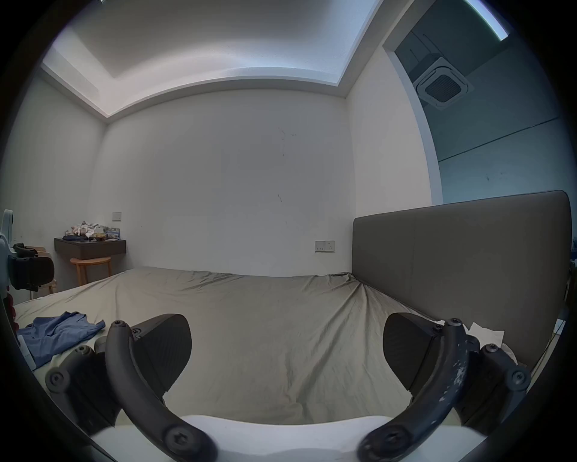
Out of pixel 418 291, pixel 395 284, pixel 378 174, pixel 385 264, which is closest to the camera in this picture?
pixel 418 291

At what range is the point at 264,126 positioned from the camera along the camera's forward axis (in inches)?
54.36

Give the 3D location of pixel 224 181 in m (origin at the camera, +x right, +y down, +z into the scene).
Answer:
(-0.550, -0.425, 1.349)

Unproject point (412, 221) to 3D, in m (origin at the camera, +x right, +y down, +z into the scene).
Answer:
(0.610, -0.047, 0.697)

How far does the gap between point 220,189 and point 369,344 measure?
4.714ft

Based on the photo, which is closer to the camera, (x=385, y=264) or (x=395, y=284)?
(x=395, y=284)

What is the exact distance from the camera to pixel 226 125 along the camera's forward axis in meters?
1.34

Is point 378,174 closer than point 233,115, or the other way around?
point 378,174

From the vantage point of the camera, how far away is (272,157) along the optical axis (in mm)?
1390

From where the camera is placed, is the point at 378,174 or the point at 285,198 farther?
the point at 285,198

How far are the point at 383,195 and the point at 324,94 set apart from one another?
131.9 centimetres

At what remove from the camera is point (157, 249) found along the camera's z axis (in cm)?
128.4

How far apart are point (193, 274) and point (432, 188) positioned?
1692mm

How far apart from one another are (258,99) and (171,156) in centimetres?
103.1

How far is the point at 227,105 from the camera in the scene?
52.84 inches

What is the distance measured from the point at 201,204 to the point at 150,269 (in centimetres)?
78.1

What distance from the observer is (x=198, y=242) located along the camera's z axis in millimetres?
1328

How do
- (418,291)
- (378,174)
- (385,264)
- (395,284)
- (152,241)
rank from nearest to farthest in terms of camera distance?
(418,291)
(395,284)
(385,264)
(378,174)
(152,241)

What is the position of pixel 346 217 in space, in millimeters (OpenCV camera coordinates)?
(507, -127, 1451)

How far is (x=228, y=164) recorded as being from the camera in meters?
1.35

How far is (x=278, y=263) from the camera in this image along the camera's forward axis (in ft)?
4.57

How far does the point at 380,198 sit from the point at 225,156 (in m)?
1.31

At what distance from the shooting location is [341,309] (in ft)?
2.48
